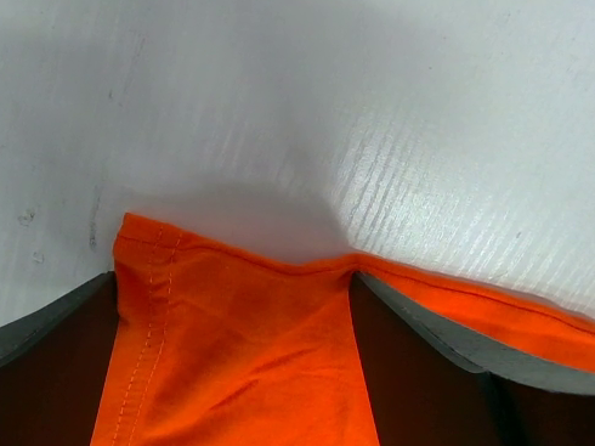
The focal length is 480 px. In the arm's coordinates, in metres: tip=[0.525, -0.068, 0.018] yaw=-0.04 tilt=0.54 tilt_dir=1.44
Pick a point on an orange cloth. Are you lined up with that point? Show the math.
Orange cloth: at (233, 402)
Where the gripper would land: (232, 275)
Error right in the image ≈ 0.000 m
Error up in the image ≈ -0.051 m
Image right, in the arm's axes = (cos(yaw), sin(yaw)) = (cos(-0.04), sin(-0.04)) = (0.999, -0.040)
Image up, in the arm's axes = (-sin(yaw), cos(yaw)) = (0.040, 0.999)
Move = error right × image right + error up × image up = 0.000 × (0.999, -0.040) + (-0.051) × (0.040, 0.999) = (-0.002, -0.051) m
Goal = tip + move = (0.525, -0.068) + (-0.002, -0.051) = (0.523, -0.119) m
Length of the move = √((-0.002)² + (-0.051)²) = 0.051 m
Lined up (within 0.02 m)? 0.051 ≥ 0.02, so no
